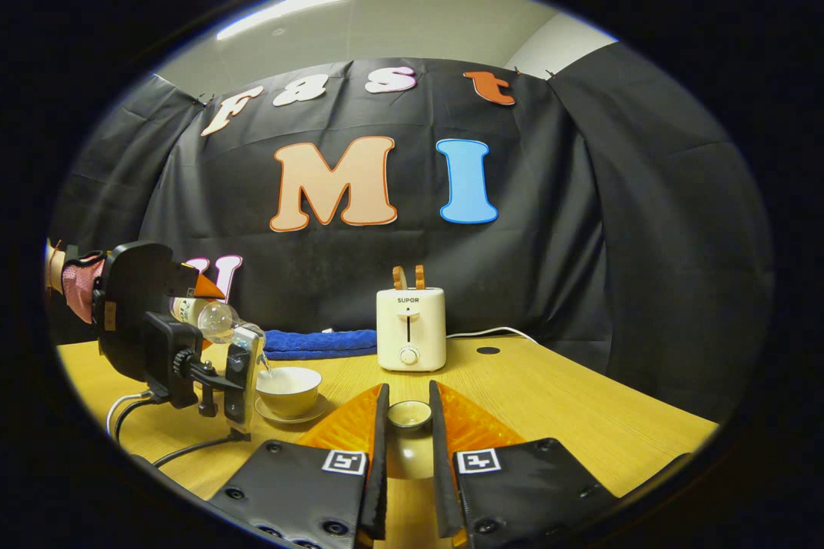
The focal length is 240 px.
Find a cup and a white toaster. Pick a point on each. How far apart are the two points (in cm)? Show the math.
Cup: pixel (287, 386), depth ≈ 23.5 cm
White toaster: pixel (409, 307), depth ≈ 42.1 cm
Difference in the image plane ≈ 16.5 cm
Depth difference = 42.1 - 23.5 = 18.6 cm
Distance = sqrt(difference in the image plane^2 + depth difference^2) = sqrt(16.5^2 + 18.6^2) = 24.9 cm
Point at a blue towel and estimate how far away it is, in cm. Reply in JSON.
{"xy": [291, 345], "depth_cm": 49.2}
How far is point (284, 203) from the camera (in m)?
0.658
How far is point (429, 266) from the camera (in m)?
0.688
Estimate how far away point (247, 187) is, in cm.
66.1
